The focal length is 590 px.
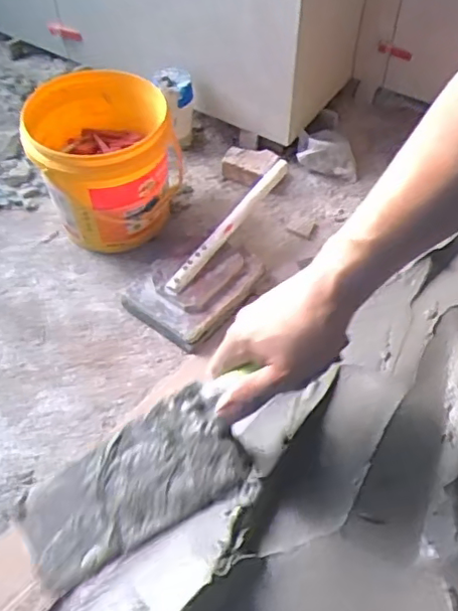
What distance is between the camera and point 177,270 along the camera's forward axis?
99.6 cm

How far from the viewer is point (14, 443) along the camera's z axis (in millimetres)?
888

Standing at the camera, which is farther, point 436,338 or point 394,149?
point 394,149

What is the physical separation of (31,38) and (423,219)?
1.364m

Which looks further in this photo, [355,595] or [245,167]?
[245,167]

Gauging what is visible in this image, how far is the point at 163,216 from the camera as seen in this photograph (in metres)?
1.085

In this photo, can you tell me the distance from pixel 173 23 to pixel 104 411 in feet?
2.929

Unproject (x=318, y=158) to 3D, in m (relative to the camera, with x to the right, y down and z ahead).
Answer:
(0.187, -0.307, 1.220)

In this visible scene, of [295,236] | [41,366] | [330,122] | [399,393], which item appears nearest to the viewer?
[399,393]

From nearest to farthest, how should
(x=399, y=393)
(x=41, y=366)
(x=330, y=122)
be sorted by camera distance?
1. (x=399, y=393)
2. (x=41, y=366)
3. (x=330, y=122)

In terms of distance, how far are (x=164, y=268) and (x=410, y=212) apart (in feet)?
2.206

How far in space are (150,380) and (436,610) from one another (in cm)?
60.0

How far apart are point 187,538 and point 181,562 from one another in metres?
0.018

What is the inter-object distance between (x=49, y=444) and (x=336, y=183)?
2.399ft

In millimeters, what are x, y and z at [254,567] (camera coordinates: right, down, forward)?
(19, 193, 450)

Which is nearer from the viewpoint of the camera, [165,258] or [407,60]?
[165,258]

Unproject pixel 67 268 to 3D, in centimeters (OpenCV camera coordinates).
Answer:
(-28.8, -6.8, 107.6)

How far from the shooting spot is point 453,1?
126.0cm

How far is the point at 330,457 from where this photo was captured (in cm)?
50.6

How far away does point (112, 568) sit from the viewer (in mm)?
463

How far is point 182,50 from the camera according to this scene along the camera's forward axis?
140.7 cm

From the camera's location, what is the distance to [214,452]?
0.487m

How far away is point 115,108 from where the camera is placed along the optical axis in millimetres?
1083
